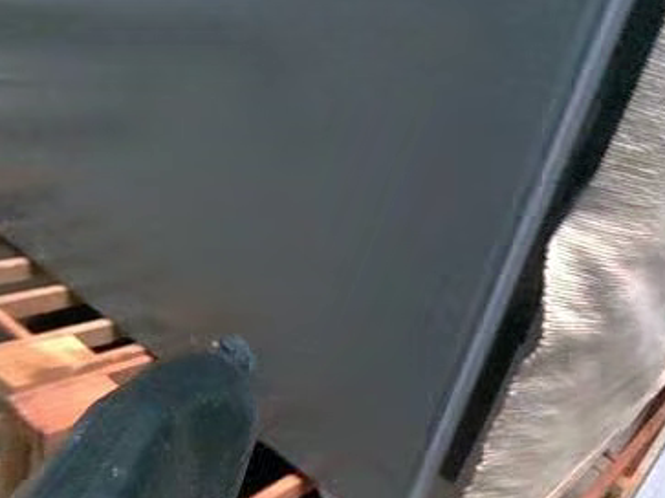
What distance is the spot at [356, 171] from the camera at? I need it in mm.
269

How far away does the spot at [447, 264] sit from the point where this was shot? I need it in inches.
10.0

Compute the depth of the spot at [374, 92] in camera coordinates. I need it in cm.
25.7

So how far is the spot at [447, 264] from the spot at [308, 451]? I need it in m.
0.119

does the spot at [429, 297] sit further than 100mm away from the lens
Yes

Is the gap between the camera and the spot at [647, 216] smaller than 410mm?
Yes

